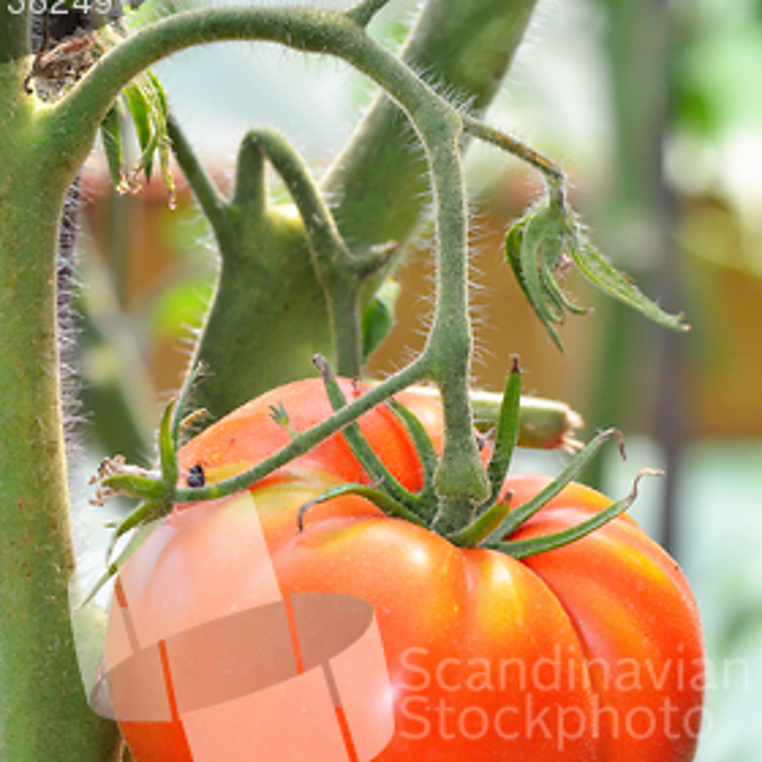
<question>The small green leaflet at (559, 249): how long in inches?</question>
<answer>About 1.2 in.</answer>
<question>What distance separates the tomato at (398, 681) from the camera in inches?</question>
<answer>About 12.0 in.</answer>
